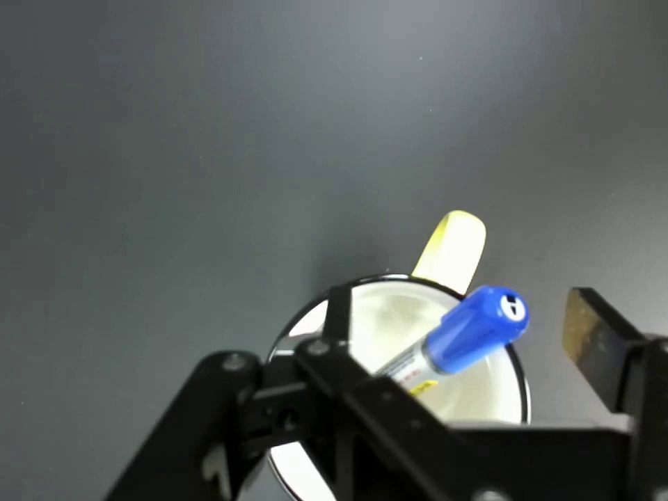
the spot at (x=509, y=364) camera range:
171 mm
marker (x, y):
(x=471, y=333)
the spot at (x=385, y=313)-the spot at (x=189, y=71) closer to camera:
the spot at (x=385, y=313)
